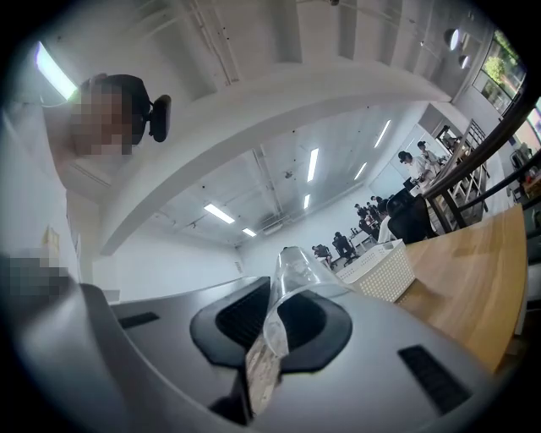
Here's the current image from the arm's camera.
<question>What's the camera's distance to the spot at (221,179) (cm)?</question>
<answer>Approximately 279.9 centimetres</answer>
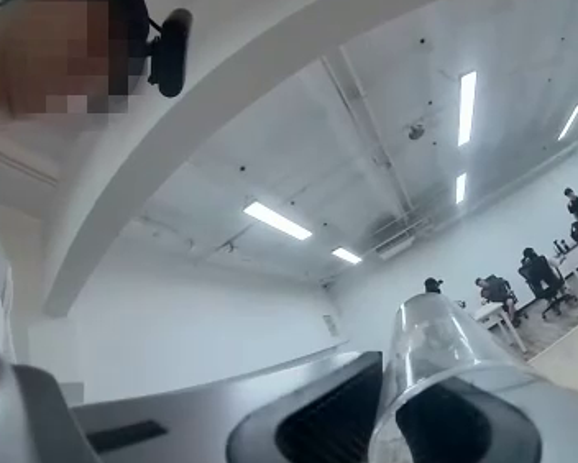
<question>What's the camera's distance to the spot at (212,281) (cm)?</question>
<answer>Approximately 373.4 centimetres</answer>
